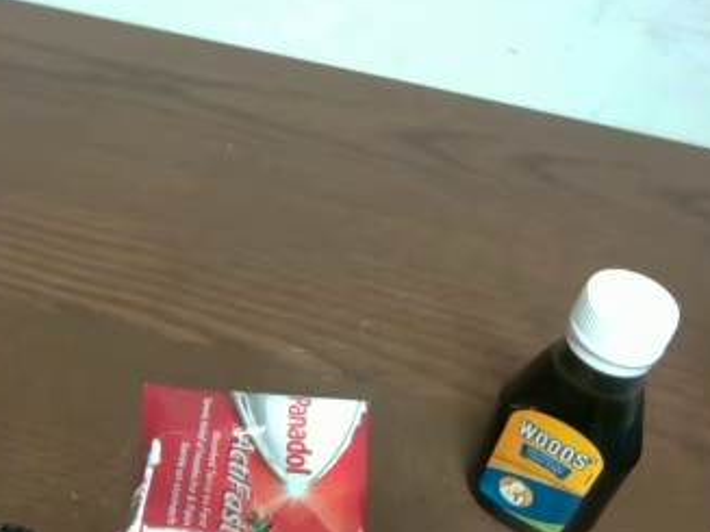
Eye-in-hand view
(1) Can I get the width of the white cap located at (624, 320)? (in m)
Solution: 0.030 m
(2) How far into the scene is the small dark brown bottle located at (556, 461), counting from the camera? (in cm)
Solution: 24.8 cm
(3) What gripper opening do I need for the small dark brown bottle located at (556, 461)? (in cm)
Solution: 4.7 cm
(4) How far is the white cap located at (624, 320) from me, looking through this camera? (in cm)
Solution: 21.4 cm
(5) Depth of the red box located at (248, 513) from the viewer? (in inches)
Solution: 9.2 in
